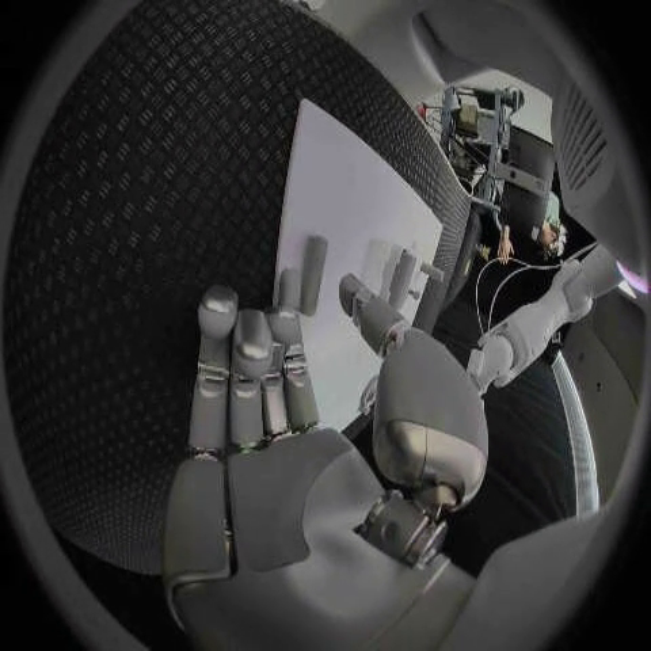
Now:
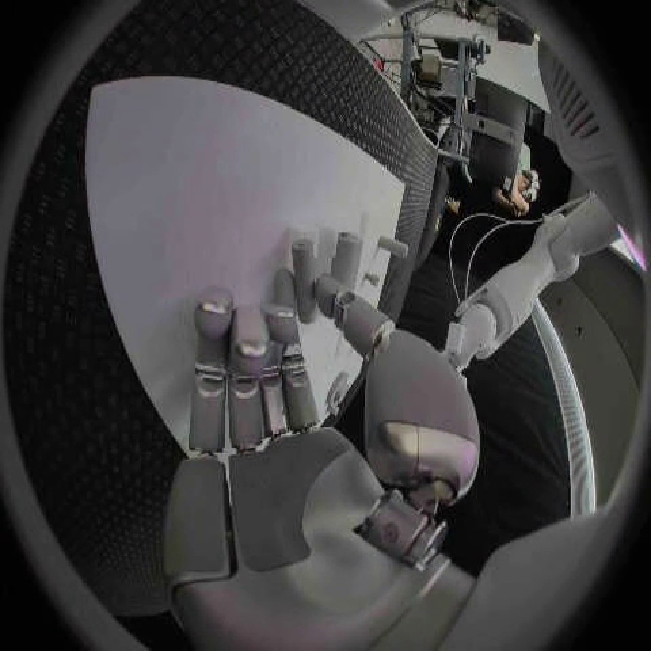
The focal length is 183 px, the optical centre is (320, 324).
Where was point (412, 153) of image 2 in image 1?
[450, 200]
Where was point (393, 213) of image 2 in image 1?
[432, 247]
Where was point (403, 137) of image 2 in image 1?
[444, 186]
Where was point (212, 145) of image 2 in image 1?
[349, 170]
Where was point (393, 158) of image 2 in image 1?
[436, 202]
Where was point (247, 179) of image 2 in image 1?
[361, 197]
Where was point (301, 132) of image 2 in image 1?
[388, 176]
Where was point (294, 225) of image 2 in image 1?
[376, 235]
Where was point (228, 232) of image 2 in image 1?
[347, 224]
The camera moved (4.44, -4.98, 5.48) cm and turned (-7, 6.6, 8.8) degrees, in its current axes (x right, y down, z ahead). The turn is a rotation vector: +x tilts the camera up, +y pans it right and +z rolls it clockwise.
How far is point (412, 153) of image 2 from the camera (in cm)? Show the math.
In image 1: (450, 200)
Lens distortion: too large to triangulate
Depth ≈ 26.5 cm
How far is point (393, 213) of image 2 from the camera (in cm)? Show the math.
In image 1: (432, 247)
Lens distortion: too large to triangulate
Depth ≈ 27.0 cm
